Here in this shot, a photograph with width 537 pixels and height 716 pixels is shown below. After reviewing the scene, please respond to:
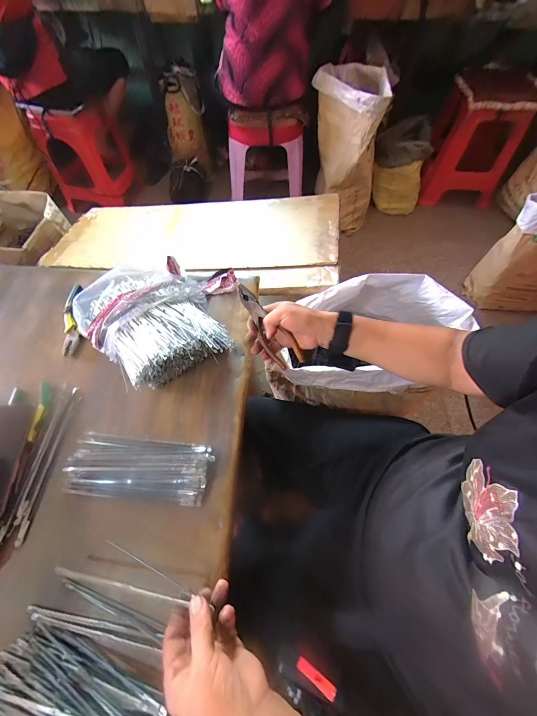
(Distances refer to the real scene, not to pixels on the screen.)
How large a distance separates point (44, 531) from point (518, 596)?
19.92 inches

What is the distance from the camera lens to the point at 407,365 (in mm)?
399

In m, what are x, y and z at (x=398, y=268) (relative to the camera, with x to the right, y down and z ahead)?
(0.782, -0.537, 1.733)

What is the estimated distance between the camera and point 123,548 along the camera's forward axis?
0.37 metres

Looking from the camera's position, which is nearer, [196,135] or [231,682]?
[231,682]

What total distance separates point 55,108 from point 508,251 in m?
2.09

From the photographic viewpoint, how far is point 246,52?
1030mm

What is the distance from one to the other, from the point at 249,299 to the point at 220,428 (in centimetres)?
20.3

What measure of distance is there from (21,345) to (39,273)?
17.7 cm

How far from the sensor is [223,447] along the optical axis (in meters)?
0.42

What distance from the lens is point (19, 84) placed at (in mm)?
1204

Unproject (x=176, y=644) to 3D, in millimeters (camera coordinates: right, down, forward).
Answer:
(-91, 283, 284)

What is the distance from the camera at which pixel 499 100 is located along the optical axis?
1.81 metres

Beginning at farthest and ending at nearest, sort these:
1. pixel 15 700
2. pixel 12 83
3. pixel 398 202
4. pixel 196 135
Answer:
pixel 398 202
pixel 196 135
pixel 12 83
pixel 15 700

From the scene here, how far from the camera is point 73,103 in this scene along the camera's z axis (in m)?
1.32

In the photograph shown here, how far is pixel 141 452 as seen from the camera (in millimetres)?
411

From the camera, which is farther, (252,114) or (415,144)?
(415,144)

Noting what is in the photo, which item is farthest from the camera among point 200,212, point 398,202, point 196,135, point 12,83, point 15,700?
point 398,202

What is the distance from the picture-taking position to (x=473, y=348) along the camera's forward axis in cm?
33.4

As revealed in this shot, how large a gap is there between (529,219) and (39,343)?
5.422 feet

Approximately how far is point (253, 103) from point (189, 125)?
60.1 centimetres

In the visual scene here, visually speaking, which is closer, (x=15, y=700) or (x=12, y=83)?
(x=15, y=700)

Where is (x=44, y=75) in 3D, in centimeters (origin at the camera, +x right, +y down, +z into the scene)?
(-94.2, -118.7, 121.0)
